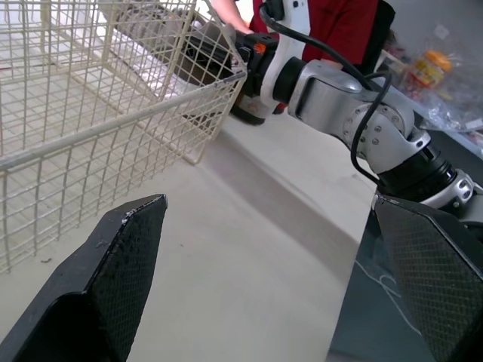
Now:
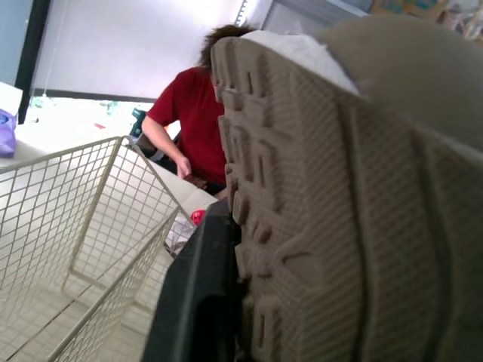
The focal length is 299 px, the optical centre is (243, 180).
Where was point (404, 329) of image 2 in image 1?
out of view
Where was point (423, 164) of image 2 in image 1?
out of view
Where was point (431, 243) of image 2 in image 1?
out of view
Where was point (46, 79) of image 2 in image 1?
out of view
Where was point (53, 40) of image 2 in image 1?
out of view
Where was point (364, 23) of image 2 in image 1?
out of view
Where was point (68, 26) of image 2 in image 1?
out of view
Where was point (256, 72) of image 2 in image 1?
out of view
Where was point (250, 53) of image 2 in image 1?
out of view
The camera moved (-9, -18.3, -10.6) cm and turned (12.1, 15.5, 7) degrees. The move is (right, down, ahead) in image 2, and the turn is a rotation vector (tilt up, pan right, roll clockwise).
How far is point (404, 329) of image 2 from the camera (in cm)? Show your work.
Same point in image 1: out of view, so can't triangulate
Depth ≈ 5.1 cm
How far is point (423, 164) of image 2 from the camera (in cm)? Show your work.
Same point in image 1: out of view, so can't triangulate
Depth ≈ 4.6 cm
